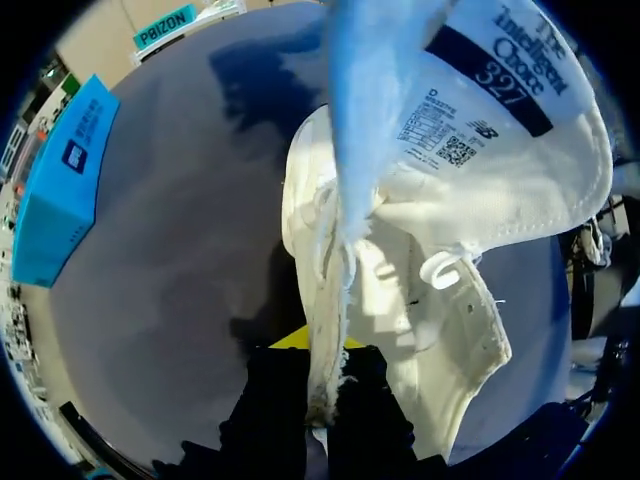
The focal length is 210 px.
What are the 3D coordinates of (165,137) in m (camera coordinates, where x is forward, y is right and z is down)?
(0.203, -0.207, -0.145)

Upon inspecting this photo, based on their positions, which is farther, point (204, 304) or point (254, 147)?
point (254, 147)

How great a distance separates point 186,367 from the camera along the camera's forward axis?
5.75 inches

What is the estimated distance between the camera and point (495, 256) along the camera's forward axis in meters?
0.166

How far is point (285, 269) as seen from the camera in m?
0.167

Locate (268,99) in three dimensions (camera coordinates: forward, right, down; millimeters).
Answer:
(209, -61, -178)

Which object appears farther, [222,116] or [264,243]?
[222,116]

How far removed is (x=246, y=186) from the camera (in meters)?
0.183

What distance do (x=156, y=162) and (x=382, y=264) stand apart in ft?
0.928

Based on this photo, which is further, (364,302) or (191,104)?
(191,104)

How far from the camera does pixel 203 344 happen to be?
0.152 metres

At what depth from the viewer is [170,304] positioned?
15.9 centimetres

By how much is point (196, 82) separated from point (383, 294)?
1.342ft

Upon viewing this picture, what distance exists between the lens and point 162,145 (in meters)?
0.199

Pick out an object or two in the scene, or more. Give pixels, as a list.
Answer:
- tongue (500, 131)

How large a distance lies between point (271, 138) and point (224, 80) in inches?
6.79

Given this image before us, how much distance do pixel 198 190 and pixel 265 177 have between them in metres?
0.072

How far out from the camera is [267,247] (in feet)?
0.559
